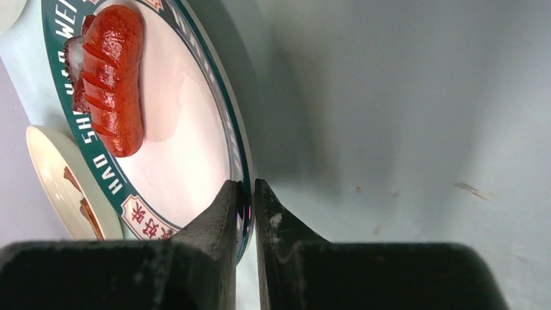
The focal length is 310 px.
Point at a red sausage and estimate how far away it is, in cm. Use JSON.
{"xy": [113, 78], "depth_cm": 16.2}
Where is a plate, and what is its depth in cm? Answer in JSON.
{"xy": [182, 149], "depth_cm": 18.1}
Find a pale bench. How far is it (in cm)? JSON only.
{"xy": [401, 99], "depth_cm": 9.4}
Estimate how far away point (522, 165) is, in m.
0.08
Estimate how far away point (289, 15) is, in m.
0.11
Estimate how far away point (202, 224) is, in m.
0.09
